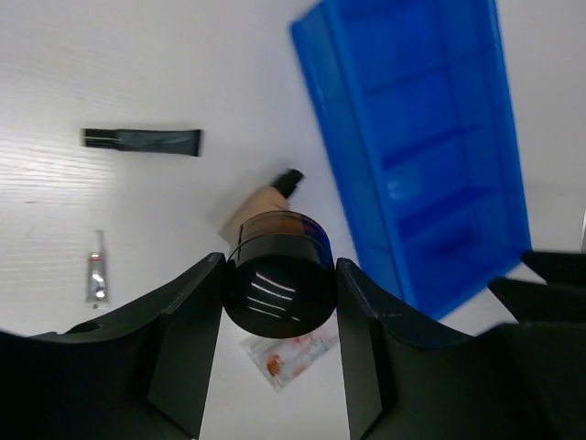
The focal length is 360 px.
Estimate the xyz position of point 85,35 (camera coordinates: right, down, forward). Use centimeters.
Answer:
(-16.9, -15.3, 28.9)

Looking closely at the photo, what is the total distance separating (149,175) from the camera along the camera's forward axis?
12.74 inches

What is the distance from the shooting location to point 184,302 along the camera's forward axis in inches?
3.71

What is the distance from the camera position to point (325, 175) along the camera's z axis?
0.399 metres

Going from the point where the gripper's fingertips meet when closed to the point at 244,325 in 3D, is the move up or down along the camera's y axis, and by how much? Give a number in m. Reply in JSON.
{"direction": "down", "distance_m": 0.024}

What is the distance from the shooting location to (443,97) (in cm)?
44.6

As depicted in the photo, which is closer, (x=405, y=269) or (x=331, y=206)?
(x=405, y=269)

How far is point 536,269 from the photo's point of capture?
354 millimetres

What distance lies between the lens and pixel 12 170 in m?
0.281

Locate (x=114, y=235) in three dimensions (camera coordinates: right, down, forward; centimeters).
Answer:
(-15.8, 1.0, 31.8)

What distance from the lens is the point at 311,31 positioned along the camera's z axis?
33.4 cm

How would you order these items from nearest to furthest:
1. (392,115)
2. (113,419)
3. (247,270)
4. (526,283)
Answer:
1. (113,419)
2. (247,270)
3. (526,283)
4. (392,115)

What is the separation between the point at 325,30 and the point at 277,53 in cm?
6.2

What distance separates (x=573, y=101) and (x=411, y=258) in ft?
1.294

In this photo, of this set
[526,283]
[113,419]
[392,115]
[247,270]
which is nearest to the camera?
[113,419]

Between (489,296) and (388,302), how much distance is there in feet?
1.768

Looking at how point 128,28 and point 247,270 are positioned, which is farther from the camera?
point 128,28

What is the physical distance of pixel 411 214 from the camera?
17.78 inches

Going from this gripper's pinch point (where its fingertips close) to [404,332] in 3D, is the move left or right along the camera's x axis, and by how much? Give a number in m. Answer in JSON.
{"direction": "right", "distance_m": 0.029}

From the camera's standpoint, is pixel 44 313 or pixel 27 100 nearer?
pixel 27 100

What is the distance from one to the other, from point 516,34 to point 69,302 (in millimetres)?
632

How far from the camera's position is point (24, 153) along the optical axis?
283 millimetres

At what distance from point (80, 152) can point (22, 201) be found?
0.059 meters

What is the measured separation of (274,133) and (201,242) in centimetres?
13.2

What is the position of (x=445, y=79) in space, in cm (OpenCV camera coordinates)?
(18.7, -17.7, 43.8)

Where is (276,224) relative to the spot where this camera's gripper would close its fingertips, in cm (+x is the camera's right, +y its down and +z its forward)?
(-0.1, -1.6, 0.2)

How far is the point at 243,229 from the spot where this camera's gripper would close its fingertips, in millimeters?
23
